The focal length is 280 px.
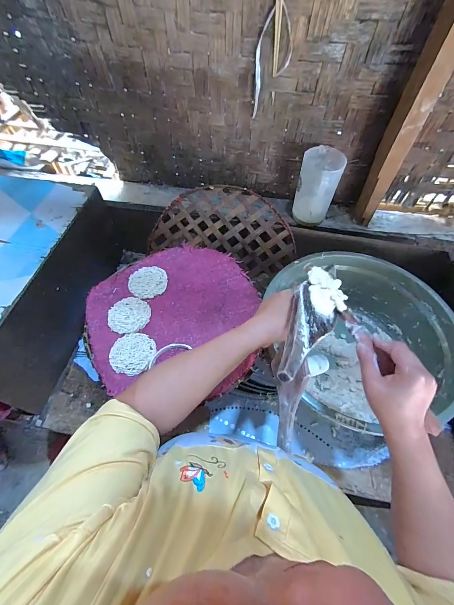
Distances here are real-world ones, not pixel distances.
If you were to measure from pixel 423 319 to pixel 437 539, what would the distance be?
19.01 inches

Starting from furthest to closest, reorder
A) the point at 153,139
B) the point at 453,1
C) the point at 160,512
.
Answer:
the point at 153,139, the point at 453,1, the point at 160,512

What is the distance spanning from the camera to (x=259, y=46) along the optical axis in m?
0.58

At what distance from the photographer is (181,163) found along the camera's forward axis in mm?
876

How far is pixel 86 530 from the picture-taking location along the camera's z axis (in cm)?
19.4

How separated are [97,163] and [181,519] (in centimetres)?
111.6

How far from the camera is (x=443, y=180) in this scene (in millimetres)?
795

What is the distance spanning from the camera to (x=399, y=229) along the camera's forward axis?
836 mm

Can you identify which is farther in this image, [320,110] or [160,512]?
[320,110]

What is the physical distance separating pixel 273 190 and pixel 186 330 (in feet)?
1.94

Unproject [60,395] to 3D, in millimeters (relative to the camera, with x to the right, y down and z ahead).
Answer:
(-396, 222, 662)

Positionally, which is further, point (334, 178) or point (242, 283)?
point (334, 178)

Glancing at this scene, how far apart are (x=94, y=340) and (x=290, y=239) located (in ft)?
1.74

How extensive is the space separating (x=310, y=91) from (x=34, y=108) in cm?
80.0

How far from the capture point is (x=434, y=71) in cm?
50.7

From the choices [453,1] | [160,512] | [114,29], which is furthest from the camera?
[114,29]

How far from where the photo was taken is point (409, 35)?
21.16 inches

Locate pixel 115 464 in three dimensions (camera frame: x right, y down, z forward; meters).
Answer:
(-0.103, 0.150, 0.257)

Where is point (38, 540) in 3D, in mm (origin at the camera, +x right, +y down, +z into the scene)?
(-125, 159, 185)

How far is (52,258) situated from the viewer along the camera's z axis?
61.1cm

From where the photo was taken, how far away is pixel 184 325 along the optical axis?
1.755 feet

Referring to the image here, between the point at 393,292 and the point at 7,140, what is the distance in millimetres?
1375

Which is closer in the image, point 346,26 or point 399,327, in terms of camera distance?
point 346,26
